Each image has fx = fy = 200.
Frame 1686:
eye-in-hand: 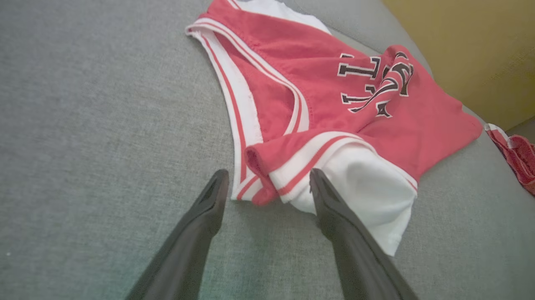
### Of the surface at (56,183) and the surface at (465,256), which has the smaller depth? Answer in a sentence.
Out of the surface at (56,183) and the surface at (465,256), closest to the camera is the surface at (56,183).

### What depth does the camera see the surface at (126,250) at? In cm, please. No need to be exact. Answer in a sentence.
From the look of it, the surface at (126,250) is 10 centimetres from the camera.

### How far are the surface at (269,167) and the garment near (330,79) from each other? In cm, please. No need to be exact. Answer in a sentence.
Between the surface at (269,167) and the garment near (330,79), the distance is 14 centimetres.

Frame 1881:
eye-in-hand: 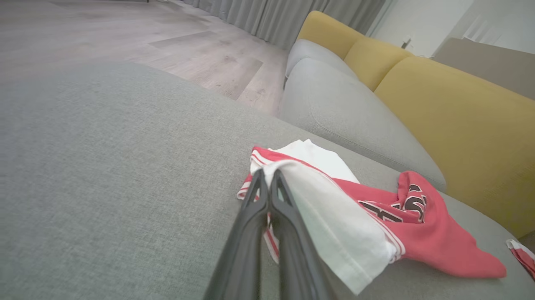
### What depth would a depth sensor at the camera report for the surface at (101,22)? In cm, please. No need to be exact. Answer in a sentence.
Along the camera's viewing axis, the surface at (101,22) is 132 centimetres out.

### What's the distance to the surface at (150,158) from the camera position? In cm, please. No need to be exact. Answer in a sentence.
The distance between the camera and the surface at (150,158) comes out to 21 centimetres.

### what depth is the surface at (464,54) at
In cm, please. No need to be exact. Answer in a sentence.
The distance from the camera to the surface at (464,54) is 122 centimetres.

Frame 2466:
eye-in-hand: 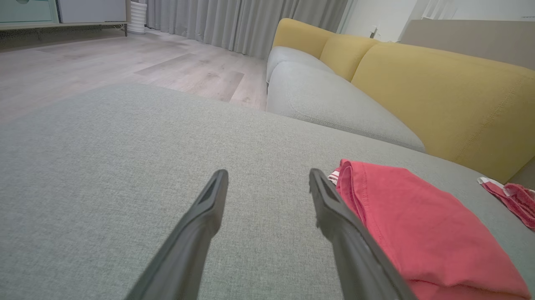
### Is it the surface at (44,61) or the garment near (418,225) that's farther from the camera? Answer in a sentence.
Of the pair the surface at (44,61) and the garment near (418,225), the one farther out is the surface at (44,61).

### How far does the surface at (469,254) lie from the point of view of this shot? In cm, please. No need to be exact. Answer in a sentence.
The surface at (469,254) is at a depth of 20 centimetres.

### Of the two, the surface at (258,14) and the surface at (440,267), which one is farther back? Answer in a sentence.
As for the surface at (258,14) and the surface at (440,267), the farther away is the surface at (258,14).

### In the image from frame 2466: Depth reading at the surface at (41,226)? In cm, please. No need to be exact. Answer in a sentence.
The distance between the lens and the surface at (41,226) is 15 centimetres.

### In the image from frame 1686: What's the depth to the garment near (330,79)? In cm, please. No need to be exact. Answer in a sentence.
From the look of it, the garment near (330,79) is 20 centimetres from the camera.

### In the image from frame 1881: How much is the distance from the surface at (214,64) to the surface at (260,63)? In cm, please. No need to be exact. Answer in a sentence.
The estimated distance from the surface at (260,63) to the surface at (214,64) is 70 centimetres.

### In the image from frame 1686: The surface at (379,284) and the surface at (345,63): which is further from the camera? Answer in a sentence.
Comparing the surface at (345,63) and the surface at (379,284), the more distant object is the surface at (345,63).

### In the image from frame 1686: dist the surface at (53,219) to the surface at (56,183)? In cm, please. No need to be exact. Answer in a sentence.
The Euclidean distance from the surface at (53,219) to the surface at (56,183) measures 2 centimetres.

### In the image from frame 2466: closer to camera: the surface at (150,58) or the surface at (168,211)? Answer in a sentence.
Of the surface at (150,58) and the surface at (168,211), the shallower in depth is the surface at (168,211).

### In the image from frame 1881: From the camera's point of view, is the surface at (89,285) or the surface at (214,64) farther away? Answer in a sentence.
Of the surface at (214,64) and the surface at (89,285), the one farther from the camera is the surface at (214,64).

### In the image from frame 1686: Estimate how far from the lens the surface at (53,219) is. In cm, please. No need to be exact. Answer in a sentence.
From the look of it, the surface at (53,219) is 9 centimetres from the camera.

